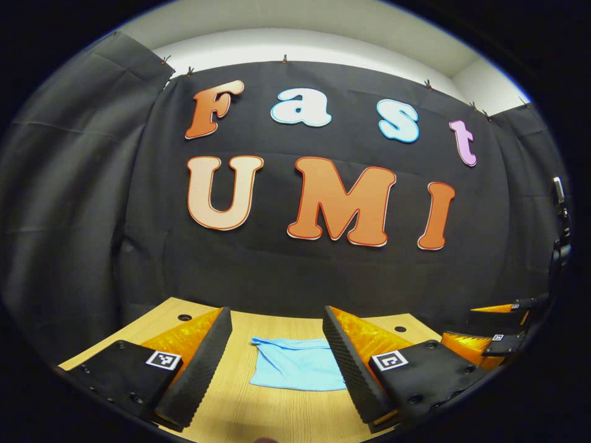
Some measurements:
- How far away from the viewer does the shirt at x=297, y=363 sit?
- 425mm.
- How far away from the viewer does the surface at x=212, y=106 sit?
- 668mm.
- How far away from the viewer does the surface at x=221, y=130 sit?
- 676mm.
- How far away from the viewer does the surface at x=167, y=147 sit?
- 668mm.
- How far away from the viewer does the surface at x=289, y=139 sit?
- 680mm.
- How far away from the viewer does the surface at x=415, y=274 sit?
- 737mm.
